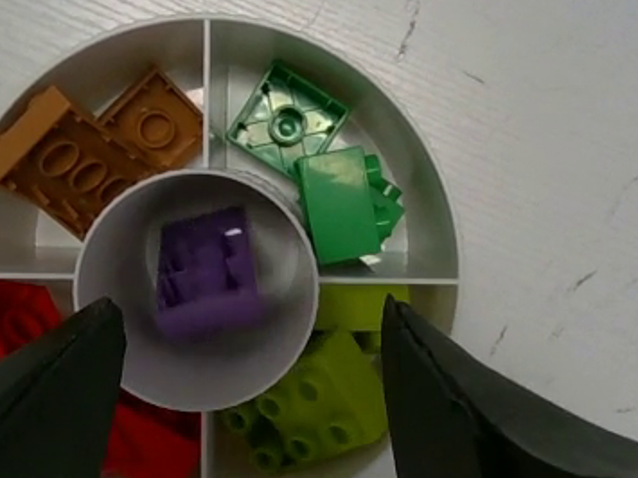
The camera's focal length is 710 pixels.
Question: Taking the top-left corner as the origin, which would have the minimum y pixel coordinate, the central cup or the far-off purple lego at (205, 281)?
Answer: the far-off purple lego

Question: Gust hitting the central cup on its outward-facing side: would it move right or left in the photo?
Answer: right

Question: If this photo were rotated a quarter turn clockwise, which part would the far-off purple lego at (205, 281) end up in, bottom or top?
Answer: top

